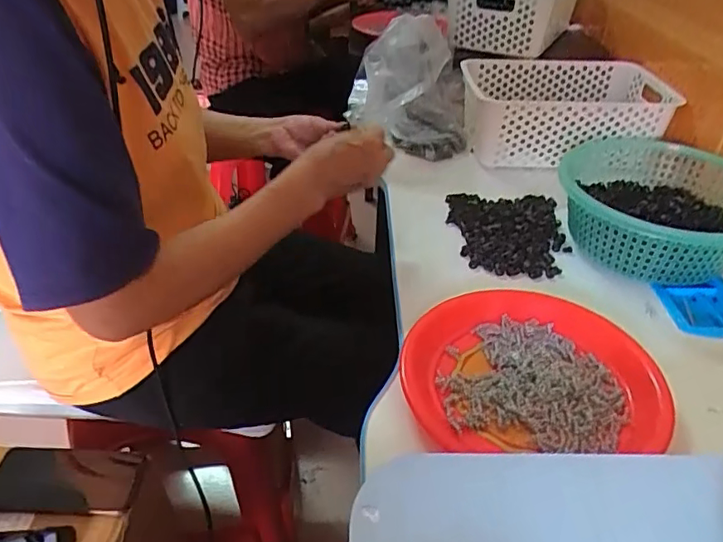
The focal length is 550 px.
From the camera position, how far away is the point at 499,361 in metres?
0.53

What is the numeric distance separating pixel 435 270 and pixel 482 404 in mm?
206

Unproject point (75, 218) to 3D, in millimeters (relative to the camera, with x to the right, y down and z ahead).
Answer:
(-234, -43, 452)

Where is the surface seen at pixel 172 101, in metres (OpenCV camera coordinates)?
(-0.208, -0.187, 0.609)

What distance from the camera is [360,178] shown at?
0.60 m

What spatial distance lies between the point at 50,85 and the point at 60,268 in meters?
0.15

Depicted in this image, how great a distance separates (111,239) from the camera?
18.30 inches

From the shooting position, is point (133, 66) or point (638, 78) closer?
point (133, 66)

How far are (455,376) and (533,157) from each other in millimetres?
442

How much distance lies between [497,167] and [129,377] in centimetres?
58.4

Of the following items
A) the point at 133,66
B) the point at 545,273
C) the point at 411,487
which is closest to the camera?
the point at 411,487

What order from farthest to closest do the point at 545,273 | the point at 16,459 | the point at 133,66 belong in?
the point at 16,459, the point at 545,273, the point at 133,66

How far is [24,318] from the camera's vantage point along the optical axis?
606 millimetres

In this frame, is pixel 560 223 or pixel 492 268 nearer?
pixel 492 268

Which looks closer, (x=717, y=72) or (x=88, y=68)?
(x=88, y=68)

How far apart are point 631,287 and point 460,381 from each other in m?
0.25

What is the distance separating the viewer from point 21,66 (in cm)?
41.8

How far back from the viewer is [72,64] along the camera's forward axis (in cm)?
44.1

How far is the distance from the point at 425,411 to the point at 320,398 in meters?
0.20

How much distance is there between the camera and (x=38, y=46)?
1.392ft

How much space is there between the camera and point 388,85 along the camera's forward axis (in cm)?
77.6

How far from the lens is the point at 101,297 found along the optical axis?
1.542 feet

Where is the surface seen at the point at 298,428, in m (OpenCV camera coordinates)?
(-0.122, 0.308, 1.079)
